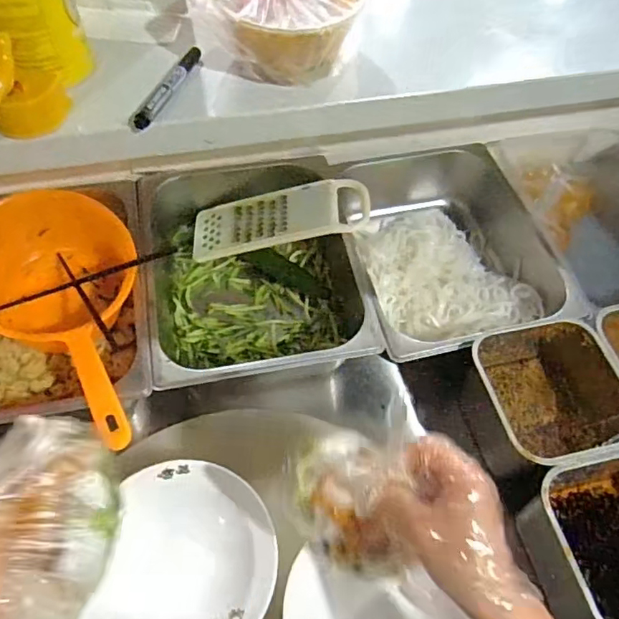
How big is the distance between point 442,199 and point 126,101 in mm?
486

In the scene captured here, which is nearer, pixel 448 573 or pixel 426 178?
pixel 448 573

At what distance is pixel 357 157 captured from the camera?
793 mm

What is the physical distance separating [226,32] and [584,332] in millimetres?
530

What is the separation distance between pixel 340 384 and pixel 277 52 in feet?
1.392

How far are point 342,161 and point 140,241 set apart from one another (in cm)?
30.6

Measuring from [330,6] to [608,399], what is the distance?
537 mm

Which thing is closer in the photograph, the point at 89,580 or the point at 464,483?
the point at 464,483

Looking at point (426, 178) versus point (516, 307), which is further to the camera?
point (426, 178)

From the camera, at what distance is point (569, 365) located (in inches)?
26.38

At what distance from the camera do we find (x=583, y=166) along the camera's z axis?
2.943ft

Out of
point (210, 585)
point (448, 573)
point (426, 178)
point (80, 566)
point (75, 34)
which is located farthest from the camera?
point (426, 178)

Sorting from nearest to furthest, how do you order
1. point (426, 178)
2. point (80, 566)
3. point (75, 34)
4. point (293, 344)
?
point (80, 566) < point (75, 34) < point (293, 344) < point (426, 178)

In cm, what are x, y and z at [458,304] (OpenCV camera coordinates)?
(19.7, -0.7, 72.1)

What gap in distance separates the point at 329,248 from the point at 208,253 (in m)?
0.173

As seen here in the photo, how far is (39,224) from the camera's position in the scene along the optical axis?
67.0cm

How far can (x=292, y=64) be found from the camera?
60.9 centimetres

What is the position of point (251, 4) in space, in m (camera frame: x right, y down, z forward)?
(-0.060, -0.315, 0.563)

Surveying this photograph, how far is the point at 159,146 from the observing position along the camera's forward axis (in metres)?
0.670

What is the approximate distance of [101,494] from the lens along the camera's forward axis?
427 millimetres

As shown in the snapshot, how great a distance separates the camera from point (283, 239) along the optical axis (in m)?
0.719

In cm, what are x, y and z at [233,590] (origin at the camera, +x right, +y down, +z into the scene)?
(-7.3, 26.8, 51.8)

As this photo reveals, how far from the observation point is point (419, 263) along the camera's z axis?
75.2 cm
